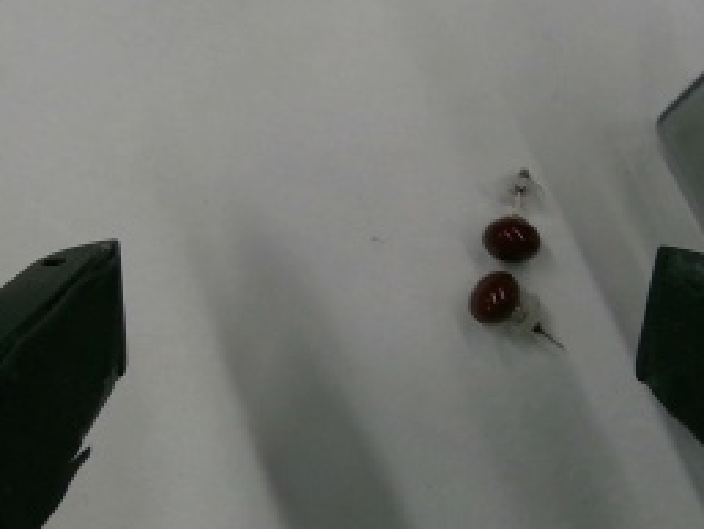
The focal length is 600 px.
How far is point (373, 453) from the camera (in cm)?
12.2
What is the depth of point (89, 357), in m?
0.080
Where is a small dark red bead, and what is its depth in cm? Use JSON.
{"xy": [510, 242], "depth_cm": 12.1}
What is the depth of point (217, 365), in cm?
13.0
